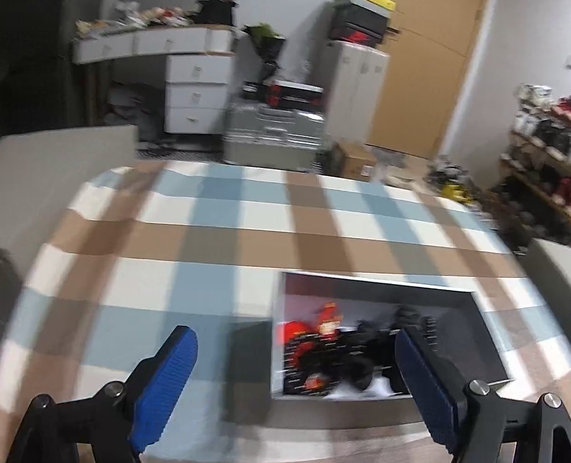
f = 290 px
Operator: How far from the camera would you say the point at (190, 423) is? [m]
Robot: about 0.155 meters
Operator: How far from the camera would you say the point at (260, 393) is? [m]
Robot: about 0.184 meters
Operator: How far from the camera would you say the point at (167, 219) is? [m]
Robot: about 0.325 meters
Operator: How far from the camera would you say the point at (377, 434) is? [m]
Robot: about 0.164 meters
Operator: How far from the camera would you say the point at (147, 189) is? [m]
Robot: about 0.365 meters
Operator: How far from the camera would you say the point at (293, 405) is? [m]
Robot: about 0.133 meters
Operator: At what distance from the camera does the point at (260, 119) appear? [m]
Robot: about 1.268 meters
